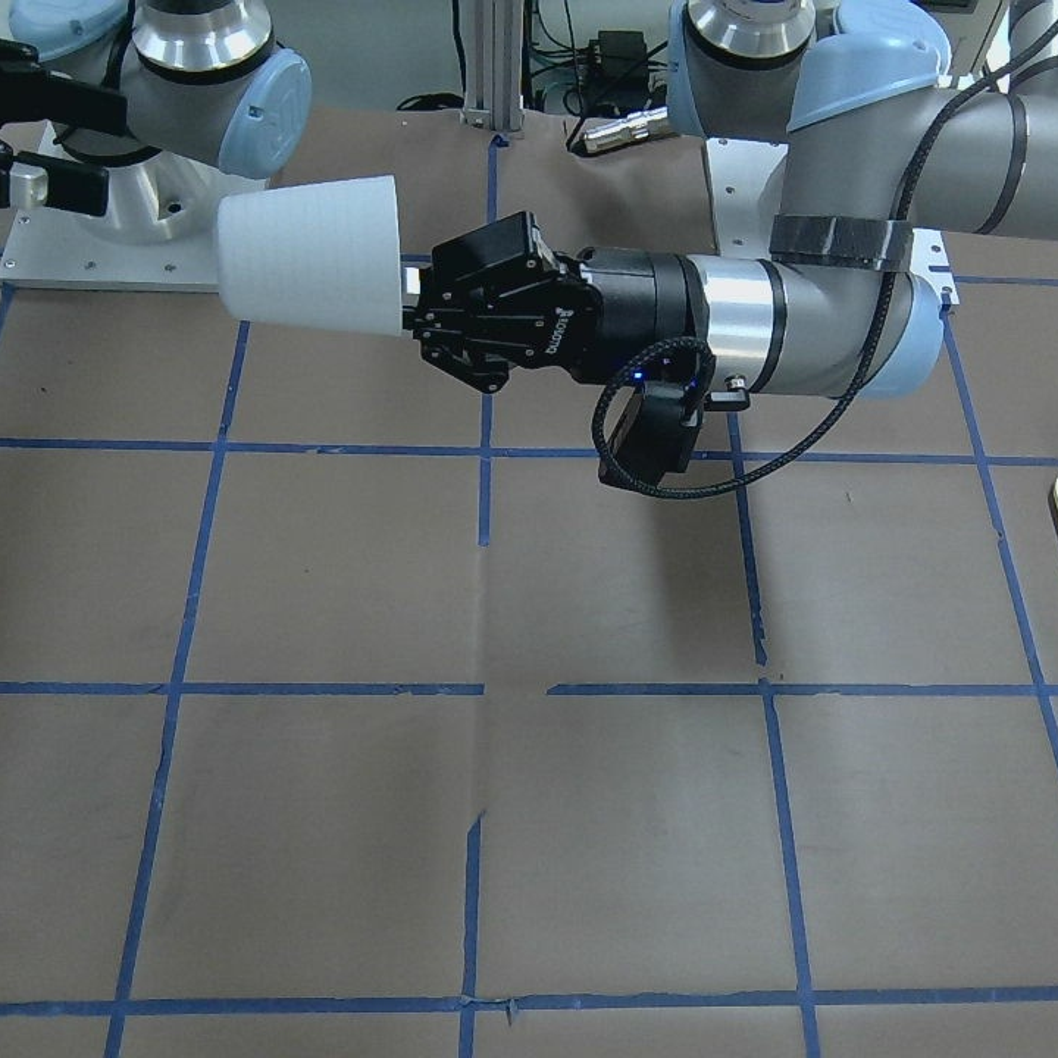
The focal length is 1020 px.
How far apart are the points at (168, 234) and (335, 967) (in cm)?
74.7
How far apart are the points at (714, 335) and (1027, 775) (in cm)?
51.2
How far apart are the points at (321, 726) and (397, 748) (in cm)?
6.6
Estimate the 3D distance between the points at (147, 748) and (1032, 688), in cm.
73.3
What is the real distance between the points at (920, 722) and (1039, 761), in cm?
9.7
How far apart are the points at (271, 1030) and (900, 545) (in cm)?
65.5
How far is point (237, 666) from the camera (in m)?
0.85
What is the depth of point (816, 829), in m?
0.81
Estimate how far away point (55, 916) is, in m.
0.75
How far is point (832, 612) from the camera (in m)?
0.90
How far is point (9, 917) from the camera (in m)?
0.75
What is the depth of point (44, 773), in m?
0.80
